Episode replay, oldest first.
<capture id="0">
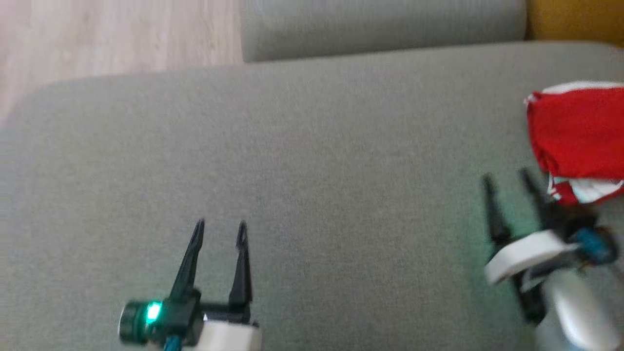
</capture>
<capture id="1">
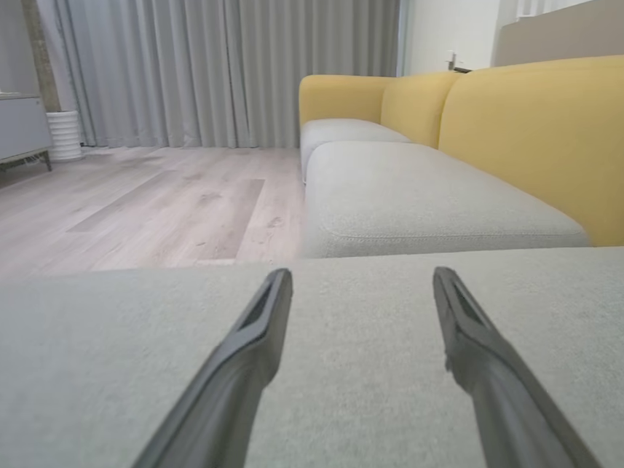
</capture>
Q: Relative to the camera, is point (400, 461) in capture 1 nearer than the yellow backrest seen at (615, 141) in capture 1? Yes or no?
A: yes
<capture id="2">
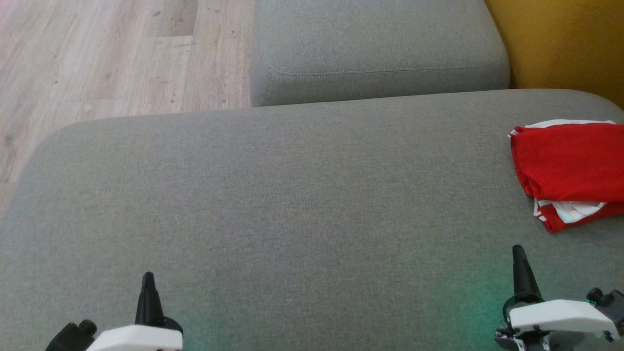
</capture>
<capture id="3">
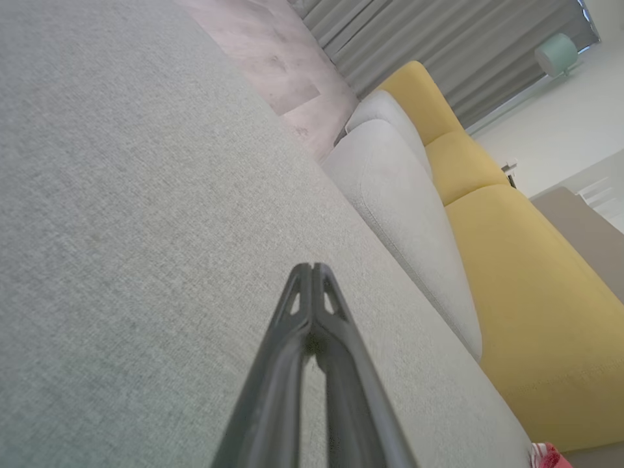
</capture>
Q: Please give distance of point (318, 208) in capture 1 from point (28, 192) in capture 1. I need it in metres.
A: 2.09 metres
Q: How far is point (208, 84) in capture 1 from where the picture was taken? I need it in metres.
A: 3.47 metres
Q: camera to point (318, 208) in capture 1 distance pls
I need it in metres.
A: 0.76 metres
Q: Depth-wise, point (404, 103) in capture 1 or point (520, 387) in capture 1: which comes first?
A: point (520, 387) in capture 1
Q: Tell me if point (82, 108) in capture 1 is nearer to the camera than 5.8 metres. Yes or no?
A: yes
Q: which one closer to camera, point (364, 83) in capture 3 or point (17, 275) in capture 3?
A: point (17, 275) in capture 3
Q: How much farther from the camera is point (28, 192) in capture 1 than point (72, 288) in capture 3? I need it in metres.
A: 2.01 metres
